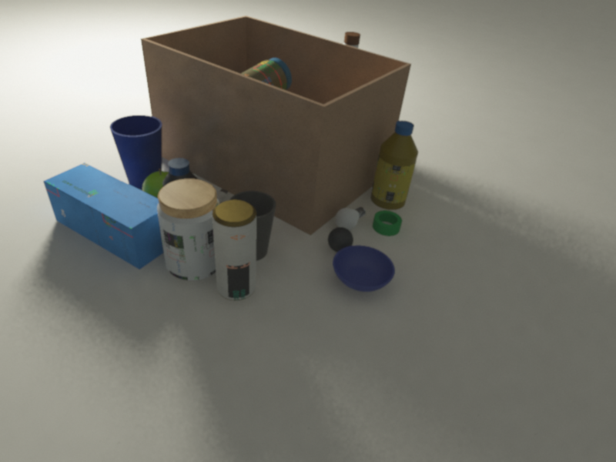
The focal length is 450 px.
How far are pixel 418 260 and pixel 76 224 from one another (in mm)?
524

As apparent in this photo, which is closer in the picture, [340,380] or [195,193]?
[340,380]

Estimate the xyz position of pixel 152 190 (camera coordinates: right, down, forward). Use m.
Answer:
(-0.247, -0.064, 0.719)

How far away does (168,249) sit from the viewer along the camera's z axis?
23.68 inches

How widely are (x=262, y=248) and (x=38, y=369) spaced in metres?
0.312

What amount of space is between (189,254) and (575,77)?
1481mm

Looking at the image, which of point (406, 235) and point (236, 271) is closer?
point (236, 271)

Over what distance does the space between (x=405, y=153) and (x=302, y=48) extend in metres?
0.316

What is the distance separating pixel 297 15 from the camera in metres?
1.843

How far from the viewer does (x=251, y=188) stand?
76.7cm

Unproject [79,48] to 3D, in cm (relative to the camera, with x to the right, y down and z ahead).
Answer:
(-67.5, -53.8, 133.2)

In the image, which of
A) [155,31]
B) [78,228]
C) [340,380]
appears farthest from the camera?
[155,31]

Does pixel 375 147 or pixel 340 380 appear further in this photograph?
pixel 375 147

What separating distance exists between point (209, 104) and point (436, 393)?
0.542m

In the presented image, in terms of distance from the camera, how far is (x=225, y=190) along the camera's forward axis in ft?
2.628

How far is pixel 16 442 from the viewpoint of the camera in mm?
443

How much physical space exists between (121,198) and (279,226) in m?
0.245

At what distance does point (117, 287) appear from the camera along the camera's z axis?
61.2 centimetres

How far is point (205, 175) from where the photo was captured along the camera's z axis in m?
0.831

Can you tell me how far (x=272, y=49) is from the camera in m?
0.922

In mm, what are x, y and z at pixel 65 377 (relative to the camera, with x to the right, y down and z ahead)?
(-269, 163, 502)

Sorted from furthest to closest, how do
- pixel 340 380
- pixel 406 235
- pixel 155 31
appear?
pixel 155 31 > pixel 406 235 > pixel 340 380

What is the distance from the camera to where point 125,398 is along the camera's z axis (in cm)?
48.8
